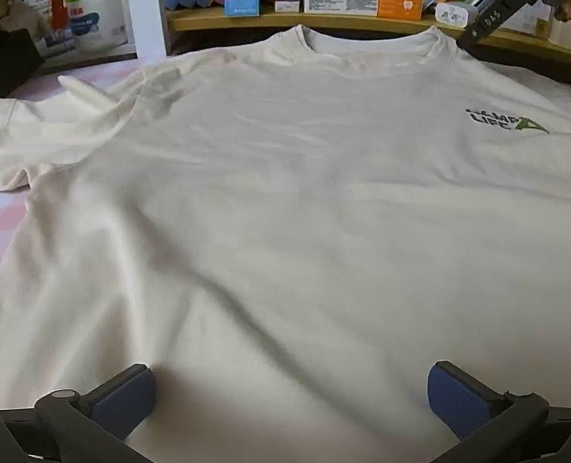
Which has the larger depth value, the spot at x=303, y=445 or the spot at x=28, y=459?
Answer:
That's the spot at x=303, y=445.
In this image, which is closer: the spot at x=116, y=85 or the spot at x=446, y=210?
Answer:
The spot at x=446, y=210 is the nearer one.
Tell which is farther away: the spot at x=30, y=65 or the spot at x=8, y=263.
Answer:
The spot at x=30, y=65 is further away.
Estimate the camera's range to the spot at x=496, y=256.
Answer:
Approximately 195 millimetres.
Between the spot at x=303, y=445 and the spot at x=30, y=65, how far is it?
Answer:
Best guess: 604 millimetres.
What is the distance between the spot at x=116, y=85 and the spot at x=446, y=210, measured point to point?
Answer:
About 355 millimetres.
